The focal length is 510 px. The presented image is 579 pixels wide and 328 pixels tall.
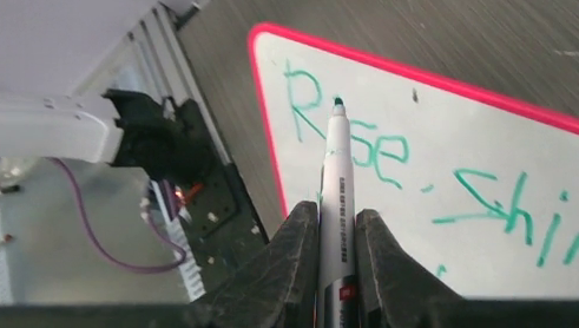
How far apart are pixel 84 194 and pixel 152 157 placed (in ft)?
0.950

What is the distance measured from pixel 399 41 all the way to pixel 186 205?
342mm

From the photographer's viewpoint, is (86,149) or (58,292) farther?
(58,292)

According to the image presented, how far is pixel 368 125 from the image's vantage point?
0.316m

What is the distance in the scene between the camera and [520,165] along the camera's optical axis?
24.3 cm

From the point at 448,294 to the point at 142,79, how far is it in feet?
2.623

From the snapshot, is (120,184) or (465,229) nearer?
(465,229)

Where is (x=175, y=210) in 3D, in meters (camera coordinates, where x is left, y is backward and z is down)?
(0.150, -0.706, 0.062)

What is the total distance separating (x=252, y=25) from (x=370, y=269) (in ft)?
2.158

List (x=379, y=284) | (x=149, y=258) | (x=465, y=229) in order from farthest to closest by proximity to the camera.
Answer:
1. (x=149, y=258)
2. (x=465, y=229)
3. (x=379, y=284)

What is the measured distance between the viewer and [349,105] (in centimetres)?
32.0

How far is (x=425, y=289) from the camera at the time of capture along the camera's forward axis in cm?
8.5

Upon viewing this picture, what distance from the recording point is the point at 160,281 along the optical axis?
0.688 m

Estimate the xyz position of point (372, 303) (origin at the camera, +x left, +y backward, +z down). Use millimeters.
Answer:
(-13, -80, 22)

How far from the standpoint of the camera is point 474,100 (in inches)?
9.63

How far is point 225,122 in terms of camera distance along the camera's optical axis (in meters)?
0.698

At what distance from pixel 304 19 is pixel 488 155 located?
45.3 centimetres

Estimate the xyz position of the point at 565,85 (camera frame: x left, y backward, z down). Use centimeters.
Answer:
(-25.7, -44.7, -7.3)

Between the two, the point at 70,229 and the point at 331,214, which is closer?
the point at 331,214

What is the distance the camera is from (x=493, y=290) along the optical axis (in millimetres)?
308

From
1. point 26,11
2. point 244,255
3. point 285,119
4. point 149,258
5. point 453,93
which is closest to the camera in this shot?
point 453,93

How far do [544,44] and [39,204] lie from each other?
0.809 metres

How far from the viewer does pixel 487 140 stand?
0.252 m
